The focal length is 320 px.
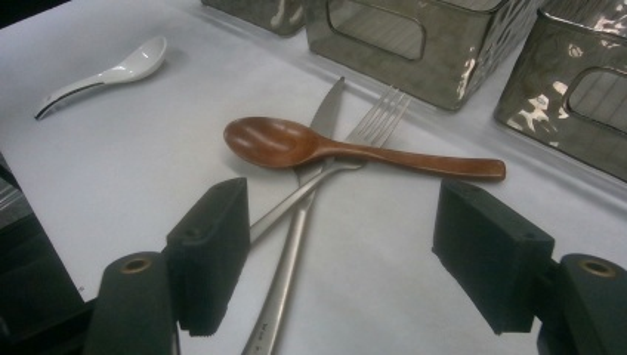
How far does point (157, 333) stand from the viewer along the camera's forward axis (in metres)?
0.05

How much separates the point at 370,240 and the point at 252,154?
9.4cm

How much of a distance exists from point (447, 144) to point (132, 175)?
0.23 m

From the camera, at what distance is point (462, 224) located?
8.6cm

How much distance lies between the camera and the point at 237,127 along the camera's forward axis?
0.22 metres

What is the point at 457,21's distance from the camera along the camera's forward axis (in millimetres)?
185

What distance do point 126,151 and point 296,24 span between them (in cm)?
19.5

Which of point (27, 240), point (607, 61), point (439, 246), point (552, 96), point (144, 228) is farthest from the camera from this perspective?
point (27, 240)

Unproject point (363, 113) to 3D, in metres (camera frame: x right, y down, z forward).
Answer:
(0.038, -0.050, 0.248)

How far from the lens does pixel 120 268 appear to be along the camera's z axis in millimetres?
64

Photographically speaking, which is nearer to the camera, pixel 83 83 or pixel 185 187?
pixel 185 187

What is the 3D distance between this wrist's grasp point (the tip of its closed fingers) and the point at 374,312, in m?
0.09

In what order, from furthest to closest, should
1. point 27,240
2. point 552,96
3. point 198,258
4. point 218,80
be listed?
1. point 27,240
2. point 218,80
3. point 552,96
4. point 198,258

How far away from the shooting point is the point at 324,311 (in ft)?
0.55

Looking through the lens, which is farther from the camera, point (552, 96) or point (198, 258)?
point (552, 96)

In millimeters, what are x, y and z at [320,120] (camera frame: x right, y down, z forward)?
(5, -43, 245)

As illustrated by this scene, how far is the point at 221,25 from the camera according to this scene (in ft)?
1.14

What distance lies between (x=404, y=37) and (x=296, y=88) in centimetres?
9.4

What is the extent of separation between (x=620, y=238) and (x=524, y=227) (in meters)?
0.16

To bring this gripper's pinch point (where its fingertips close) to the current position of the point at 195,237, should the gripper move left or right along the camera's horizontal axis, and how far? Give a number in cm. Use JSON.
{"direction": "left", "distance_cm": 3.3}

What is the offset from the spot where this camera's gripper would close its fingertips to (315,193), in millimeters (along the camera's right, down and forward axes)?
(-7, 3, 96)

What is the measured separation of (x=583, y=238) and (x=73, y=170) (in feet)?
1.12

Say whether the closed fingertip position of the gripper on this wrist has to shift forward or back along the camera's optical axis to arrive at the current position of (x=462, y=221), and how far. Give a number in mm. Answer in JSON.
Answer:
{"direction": "back", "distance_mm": 26}

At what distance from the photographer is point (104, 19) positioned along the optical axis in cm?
38.1

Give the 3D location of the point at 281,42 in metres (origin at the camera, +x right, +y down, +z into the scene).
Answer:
(-0.031, -0.133, 0.315)

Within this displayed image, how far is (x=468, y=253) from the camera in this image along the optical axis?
8.4cm

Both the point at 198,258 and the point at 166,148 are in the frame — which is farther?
the point at 166,148
